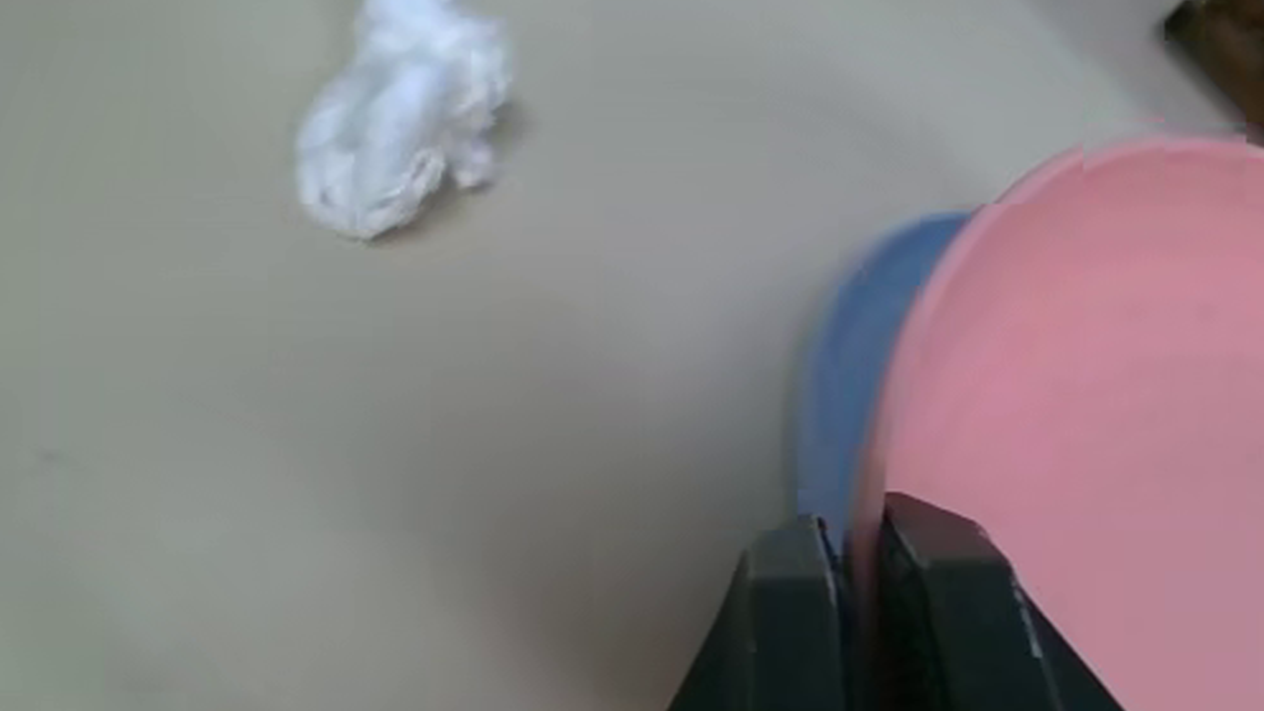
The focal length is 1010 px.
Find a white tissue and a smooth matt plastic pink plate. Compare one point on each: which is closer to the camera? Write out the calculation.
White tissue: pixel (409, 113), depth: about 19.4 cm
Smooth matt plastic pink plate: pixel (1252, 419), depth: about 16.3 cm
Compare the depths: 16.3 < 19.4
Closer: smooth matt plastic pink plate
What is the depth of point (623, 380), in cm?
20.8
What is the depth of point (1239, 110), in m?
0.462
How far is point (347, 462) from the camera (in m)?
0.172
